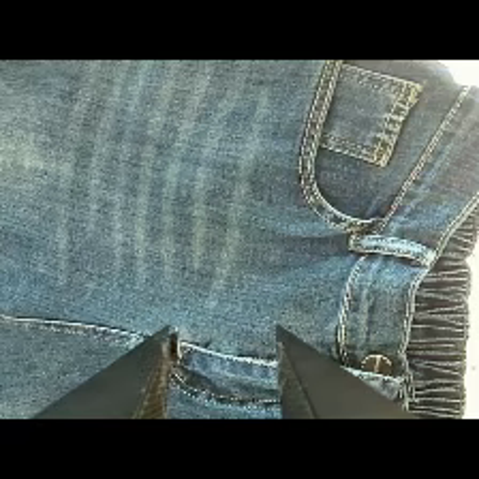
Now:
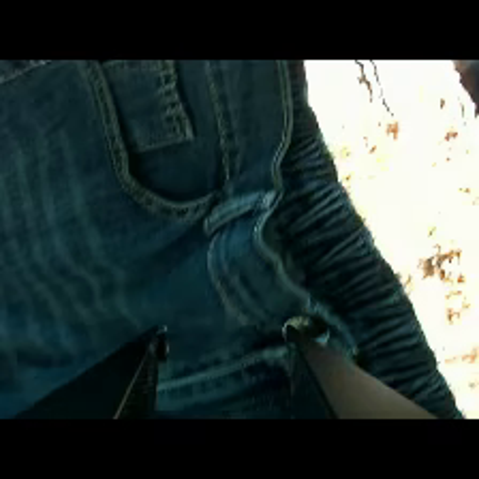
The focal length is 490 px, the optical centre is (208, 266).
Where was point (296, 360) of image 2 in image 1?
on the gripper
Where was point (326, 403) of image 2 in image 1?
on the gripper
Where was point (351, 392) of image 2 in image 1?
on the gripper
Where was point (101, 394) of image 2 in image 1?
on the gripper
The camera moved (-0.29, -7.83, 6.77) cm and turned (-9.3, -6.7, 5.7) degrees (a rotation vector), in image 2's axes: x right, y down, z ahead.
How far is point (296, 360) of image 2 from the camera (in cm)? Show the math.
In image 1: it moves with the camera, so can't triangulate
Estimated depth: about 17.6 cm
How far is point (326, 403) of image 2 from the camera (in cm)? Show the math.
In image 1: it moves with the camera, so can't triangulate
Estimated depth: about 14.4 cm
